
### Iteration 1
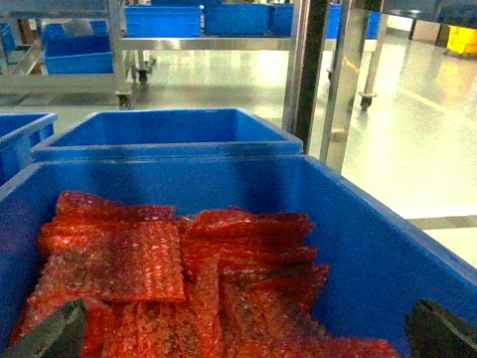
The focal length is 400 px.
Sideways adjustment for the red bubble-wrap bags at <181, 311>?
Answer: 1.4 inches left

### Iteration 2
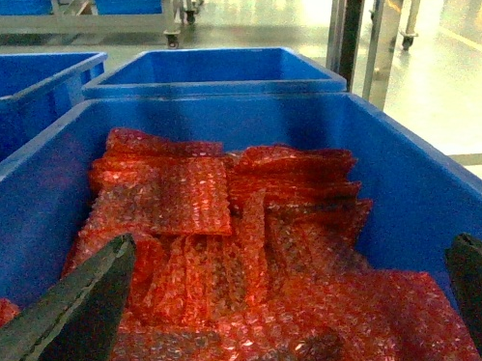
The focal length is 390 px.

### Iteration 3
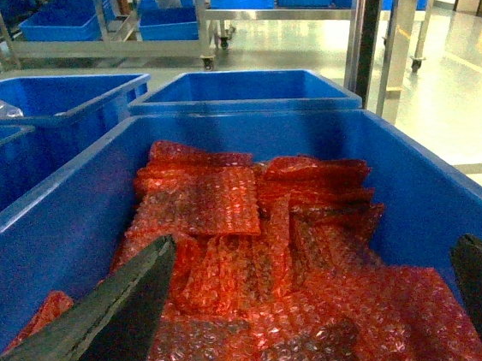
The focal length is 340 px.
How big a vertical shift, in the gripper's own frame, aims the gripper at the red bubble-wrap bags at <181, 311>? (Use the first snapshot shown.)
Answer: 6.7 inches down
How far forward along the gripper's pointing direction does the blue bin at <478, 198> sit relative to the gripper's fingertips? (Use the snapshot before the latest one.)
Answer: about 5.0 inches
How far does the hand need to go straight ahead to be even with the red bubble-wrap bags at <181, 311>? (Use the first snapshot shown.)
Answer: about 7.1 inches
